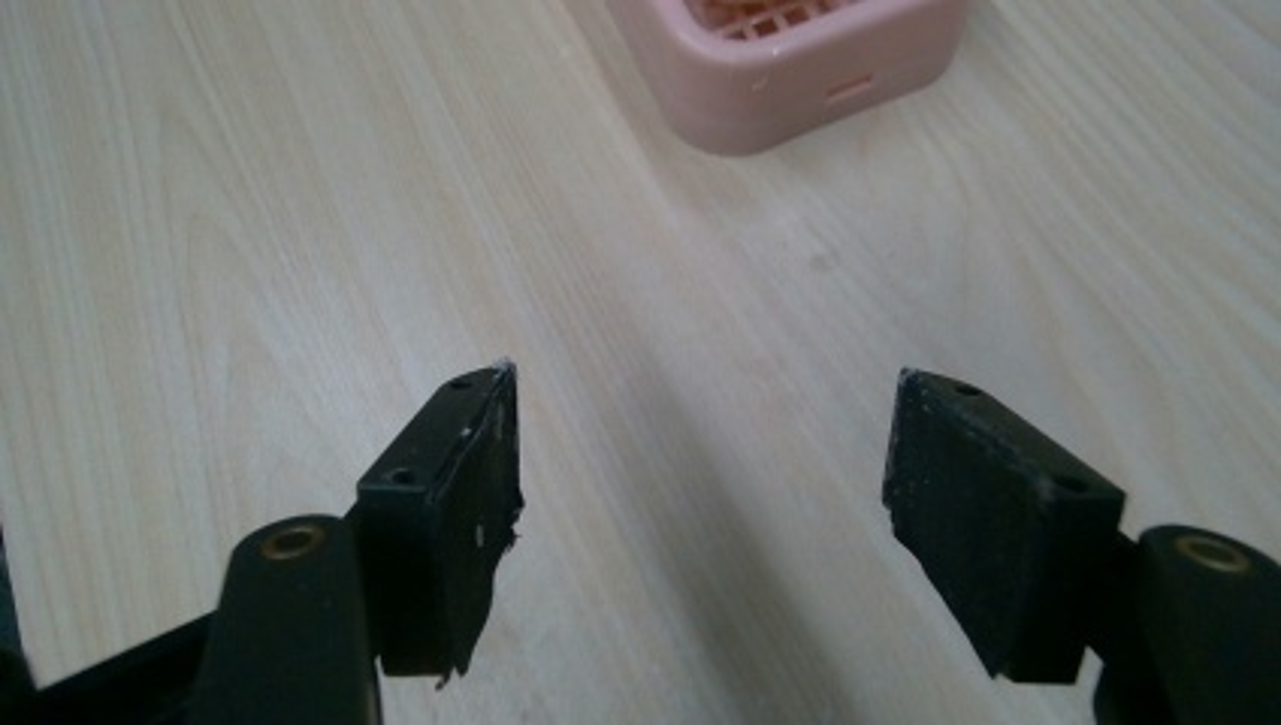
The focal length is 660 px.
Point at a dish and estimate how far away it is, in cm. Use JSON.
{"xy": [802, 58], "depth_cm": 15.5}
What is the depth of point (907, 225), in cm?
17.0
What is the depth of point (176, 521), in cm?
16.2
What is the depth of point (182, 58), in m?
0.209
